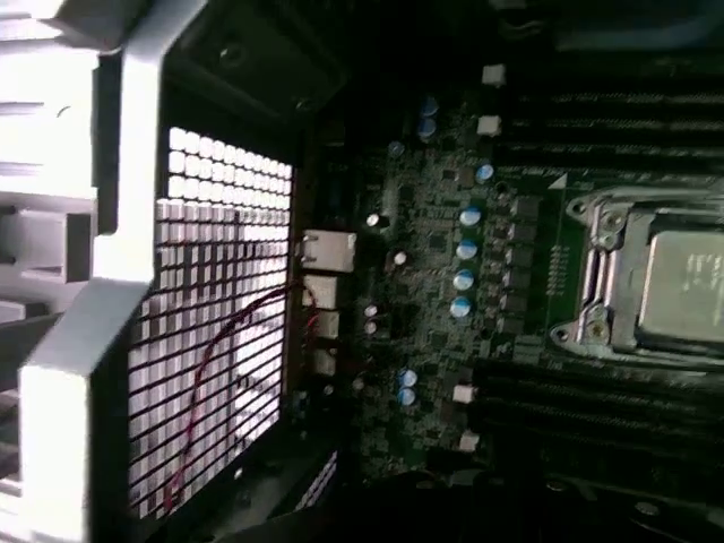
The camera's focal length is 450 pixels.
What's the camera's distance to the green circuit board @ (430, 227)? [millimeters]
210 millimeters.

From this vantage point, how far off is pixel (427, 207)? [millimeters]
210 millimeters.

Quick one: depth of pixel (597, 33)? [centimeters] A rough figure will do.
17 centimeters.

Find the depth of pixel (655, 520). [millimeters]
93 millimeters.

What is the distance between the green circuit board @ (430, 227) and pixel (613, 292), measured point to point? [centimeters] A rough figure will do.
8 centimeters.

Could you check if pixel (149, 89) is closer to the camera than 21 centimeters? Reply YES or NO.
YES.

